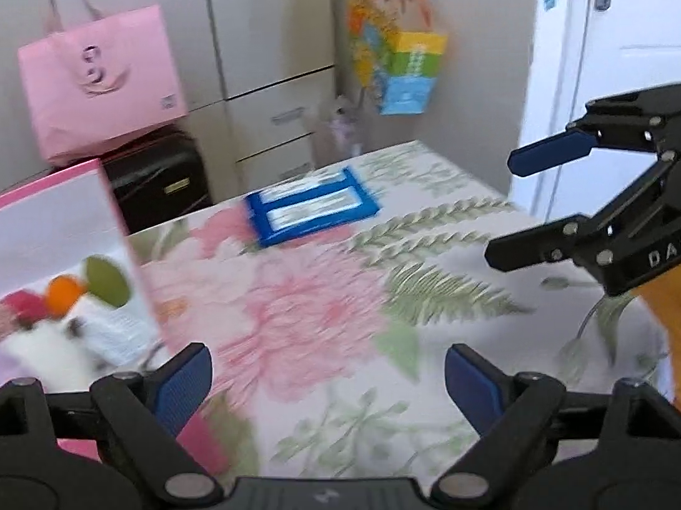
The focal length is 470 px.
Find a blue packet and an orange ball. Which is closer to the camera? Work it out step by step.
Blue packet: pixel (326, 199), depth ≈ 48.1 cm
Orange ball: pixel (66, 289), depth ≈ 37.0 cm
Depths: 37.0 < 48.1
Closer to the camera: orange ball
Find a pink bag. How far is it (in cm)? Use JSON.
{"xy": [100, 83], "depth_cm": 81.2}
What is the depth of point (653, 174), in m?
0.161
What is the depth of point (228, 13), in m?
1.004
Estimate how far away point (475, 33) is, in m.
0.787
